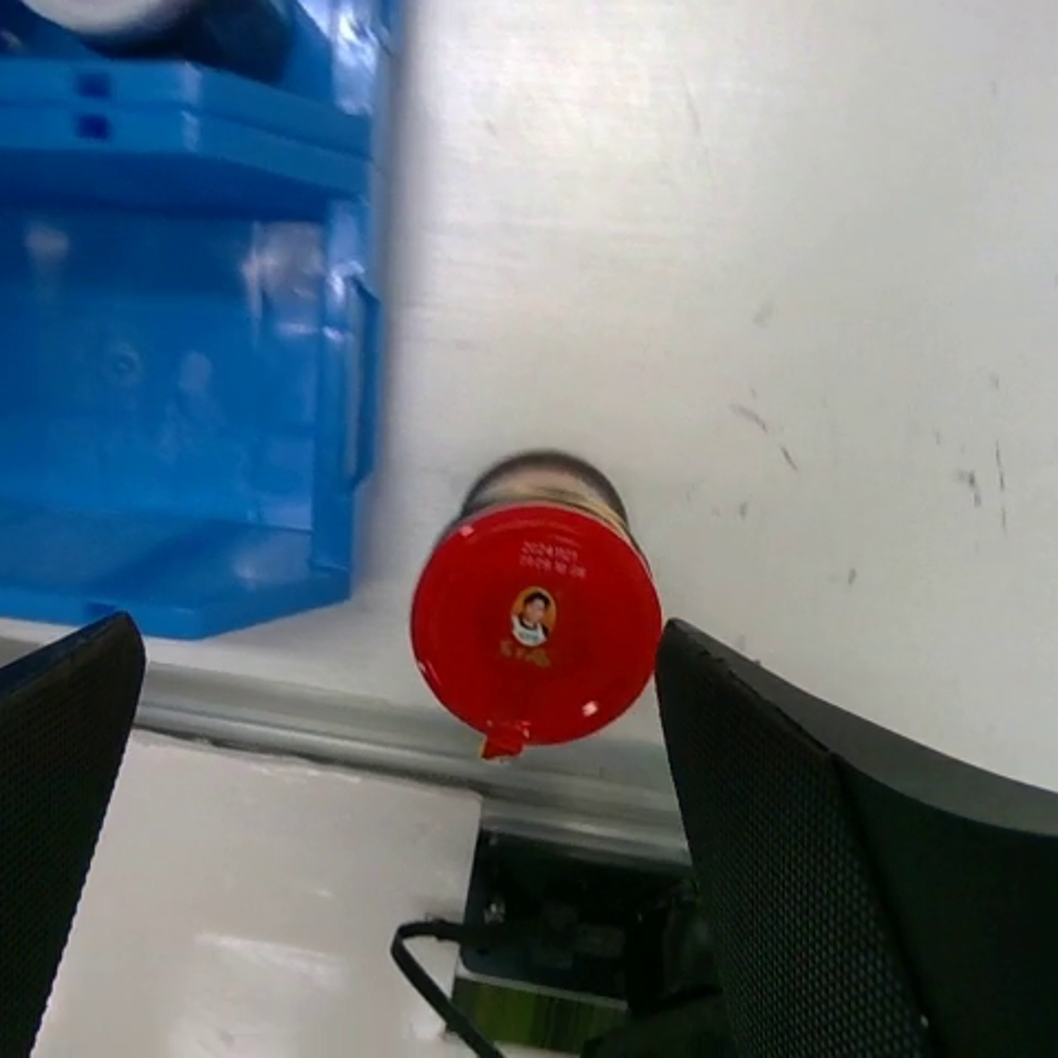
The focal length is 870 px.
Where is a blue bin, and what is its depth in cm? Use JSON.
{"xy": [51, 347], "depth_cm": 36.4}
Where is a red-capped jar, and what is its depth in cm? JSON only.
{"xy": [536, 616], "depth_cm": 22.0}
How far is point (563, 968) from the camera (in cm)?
39.3
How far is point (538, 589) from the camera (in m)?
0.22
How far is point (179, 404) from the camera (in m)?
0.36
